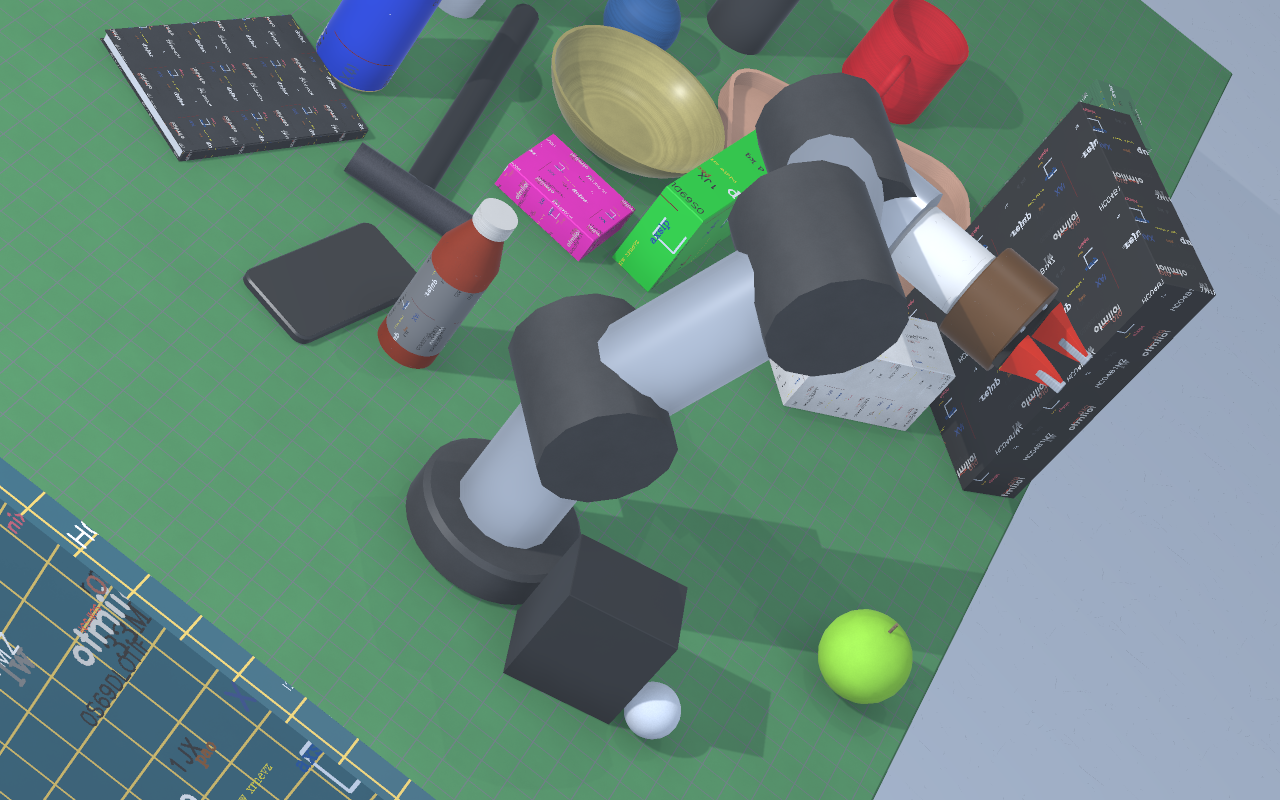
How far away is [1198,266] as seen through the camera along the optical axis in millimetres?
2146

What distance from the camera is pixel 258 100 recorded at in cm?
210.2

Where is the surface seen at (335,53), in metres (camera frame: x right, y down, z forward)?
(-0.243, -0.277, 2.168)

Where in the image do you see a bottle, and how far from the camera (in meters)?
[447,286], 1.957 meters

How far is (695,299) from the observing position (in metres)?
1.782

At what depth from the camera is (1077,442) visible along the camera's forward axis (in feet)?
12.884

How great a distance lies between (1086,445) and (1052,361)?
1.766 m

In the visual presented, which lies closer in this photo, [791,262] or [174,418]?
[791,262]

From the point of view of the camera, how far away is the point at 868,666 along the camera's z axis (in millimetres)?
1987

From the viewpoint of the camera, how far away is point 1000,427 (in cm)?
224.2

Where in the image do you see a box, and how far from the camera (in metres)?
[1107,293], 2.156 metres

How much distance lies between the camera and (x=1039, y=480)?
12.527 ft

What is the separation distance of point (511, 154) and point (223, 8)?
26.2 cm

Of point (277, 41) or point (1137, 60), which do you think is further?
point (1137, 60)

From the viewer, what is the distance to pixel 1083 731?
3516 millimetres

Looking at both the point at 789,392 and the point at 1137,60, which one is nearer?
the point at 789,392

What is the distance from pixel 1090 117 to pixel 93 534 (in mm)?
1171

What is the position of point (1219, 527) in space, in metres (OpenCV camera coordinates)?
(0.849, 0.187, 3.978)

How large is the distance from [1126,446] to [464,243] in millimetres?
2218
